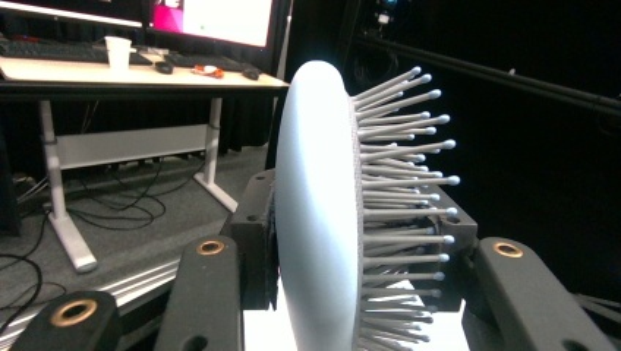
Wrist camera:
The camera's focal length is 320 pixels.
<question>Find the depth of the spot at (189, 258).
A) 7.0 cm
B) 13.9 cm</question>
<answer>A)</answer>
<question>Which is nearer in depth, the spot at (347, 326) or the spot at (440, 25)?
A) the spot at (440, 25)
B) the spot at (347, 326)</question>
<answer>B)</answer>
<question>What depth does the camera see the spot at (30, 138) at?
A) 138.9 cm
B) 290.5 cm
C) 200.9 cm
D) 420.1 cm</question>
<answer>A)</answer>
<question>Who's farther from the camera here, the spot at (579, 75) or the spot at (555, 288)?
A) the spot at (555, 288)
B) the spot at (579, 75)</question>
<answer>B)</answer>
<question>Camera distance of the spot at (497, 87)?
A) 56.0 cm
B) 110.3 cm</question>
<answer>B)</answer>
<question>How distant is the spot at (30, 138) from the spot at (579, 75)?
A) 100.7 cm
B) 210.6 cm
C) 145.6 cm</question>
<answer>B)</answer>
